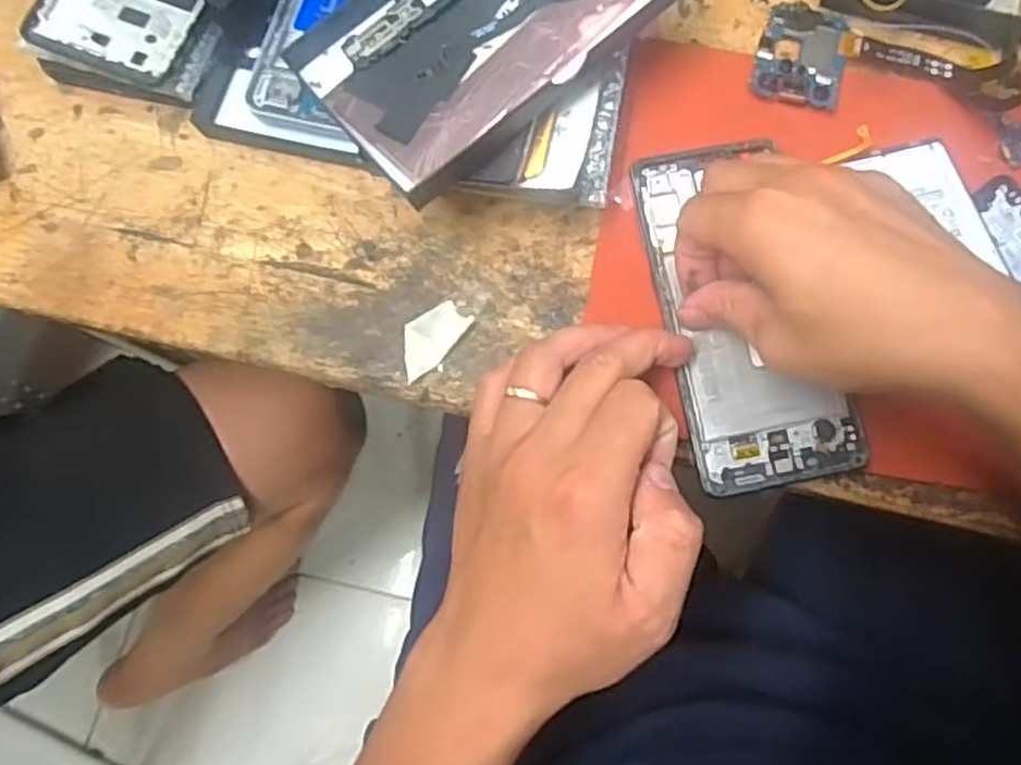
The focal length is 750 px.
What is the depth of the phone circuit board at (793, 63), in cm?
40.0
